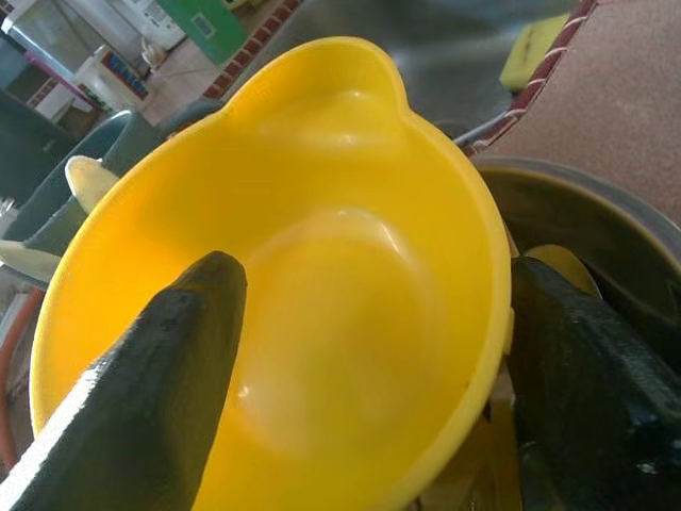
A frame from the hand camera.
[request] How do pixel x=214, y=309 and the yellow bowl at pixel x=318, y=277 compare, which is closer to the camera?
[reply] Looks like pixel x=214, y=309.
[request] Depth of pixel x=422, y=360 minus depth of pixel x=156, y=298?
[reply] by 0.039 m
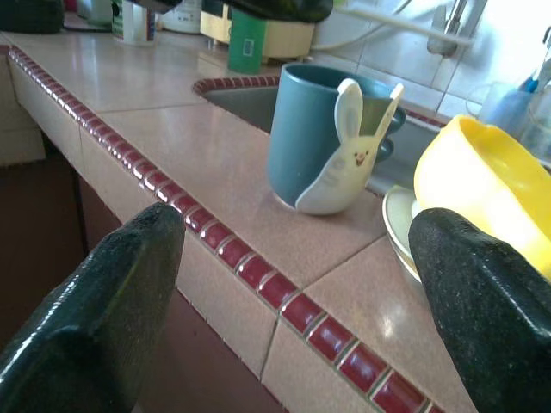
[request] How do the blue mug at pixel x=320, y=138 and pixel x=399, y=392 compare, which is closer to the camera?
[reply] Looks like pixel x=399, y=392.
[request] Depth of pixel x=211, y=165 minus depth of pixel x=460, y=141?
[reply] by 0.126 m
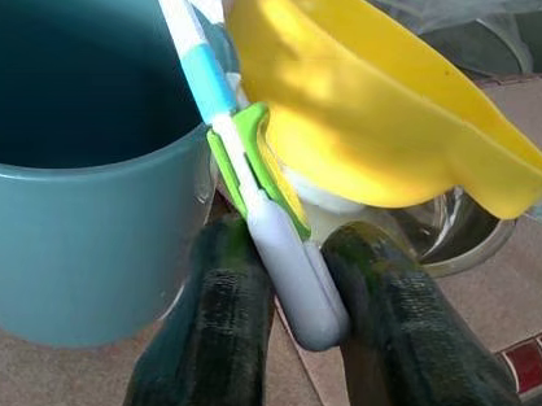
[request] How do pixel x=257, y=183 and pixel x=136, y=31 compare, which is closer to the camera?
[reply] Looks like pixel x=257, y=183.
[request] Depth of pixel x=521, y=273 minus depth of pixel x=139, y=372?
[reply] by 0.173 m
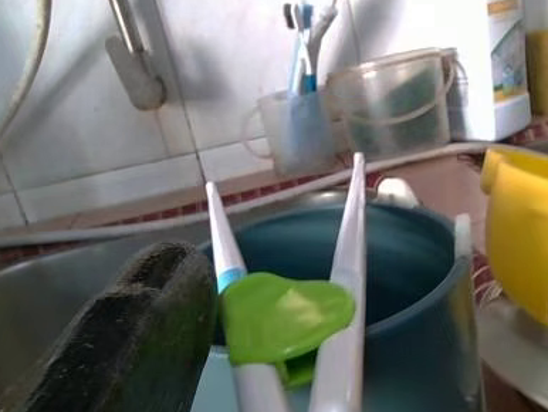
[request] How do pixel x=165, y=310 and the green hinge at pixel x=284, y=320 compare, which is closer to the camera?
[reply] Looks like pixel x=165, y=310.
